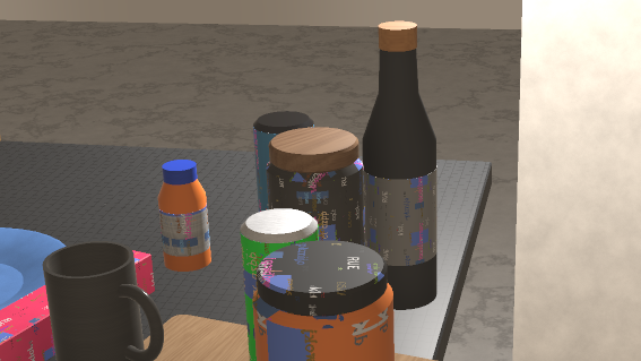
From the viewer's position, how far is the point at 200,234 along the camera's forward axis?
101.8cm

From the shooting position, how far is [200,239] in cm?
101.9

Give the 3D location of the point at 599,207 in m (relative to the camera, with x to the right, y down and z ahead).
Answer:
(0.516, 0.050, 2.092)

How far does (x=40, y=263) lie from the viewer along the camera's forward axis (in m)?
1.027

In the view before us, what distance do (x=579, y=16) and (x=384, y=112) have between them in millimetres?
1183

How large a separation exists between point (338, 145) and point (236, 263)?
0.225 metres

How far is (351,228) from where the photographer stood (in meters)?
0.867

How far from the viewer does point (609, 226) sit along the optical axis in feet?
6.892

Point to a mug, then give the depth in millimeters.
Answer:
(98, 315), 818 millimeters

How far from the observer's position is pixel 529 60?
6.651 feet

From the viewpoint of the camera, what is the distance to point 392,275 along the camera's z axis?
0.926 meters

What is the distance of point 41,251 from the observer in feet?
3.424

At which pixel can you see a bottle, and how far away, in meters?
(183,217), 1.005 meters

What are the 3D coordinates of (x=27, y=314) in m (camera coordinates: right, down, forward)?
(-0.225, 0.103, 0.878)

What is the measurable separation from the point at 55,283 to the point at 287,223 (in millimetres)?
178
